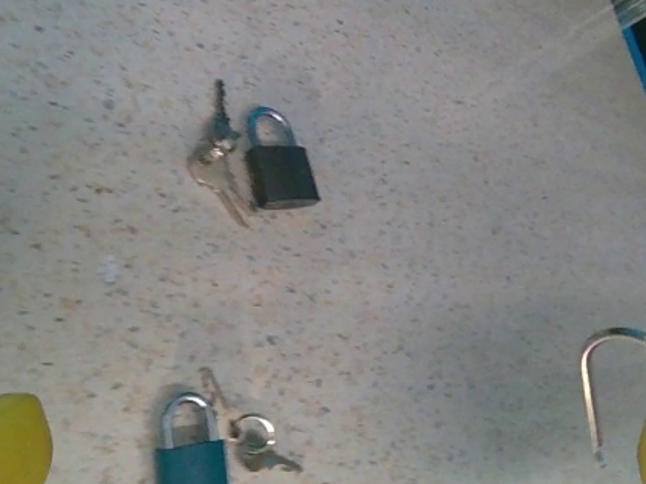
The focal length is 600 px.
If I add a logo on one half, which half makes it overlap the teal padlock at pixel [192, 472], left or right?
A: left
B: right
Answer: A: left
Would the test x > width / 2 evaluate to true for the teal padlock at pixel [192, 472]?
A: no
B: yes
Answer: A: no
